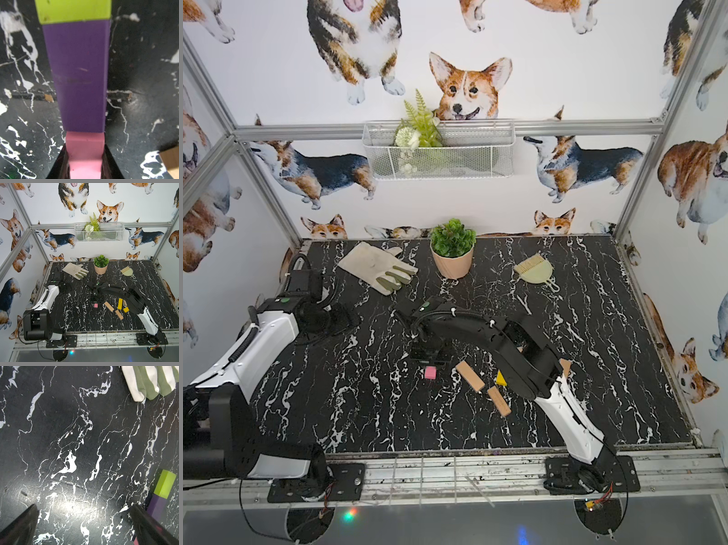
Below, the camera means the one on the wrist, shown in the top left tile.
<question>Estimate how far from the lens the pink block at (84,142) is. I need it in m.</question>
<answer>Approximately 0.070 meters.</answer>
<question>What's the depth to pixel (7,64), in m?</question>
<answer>Looks like 0.067 meters.</answer>
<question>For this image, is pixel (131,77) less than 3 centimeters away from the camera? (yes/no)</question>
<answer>no</answer>
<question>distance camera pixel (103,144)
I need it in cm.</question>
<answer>Approximately 7.0 centimeters.</answer>
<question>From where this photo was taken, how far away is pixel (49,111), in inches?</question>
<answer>Roughly 3.2 inches from the viewpoint.</answer>
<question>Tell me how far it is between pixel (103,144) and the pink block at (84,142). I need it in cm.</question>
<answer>approx 1.4 centimeters</answer>
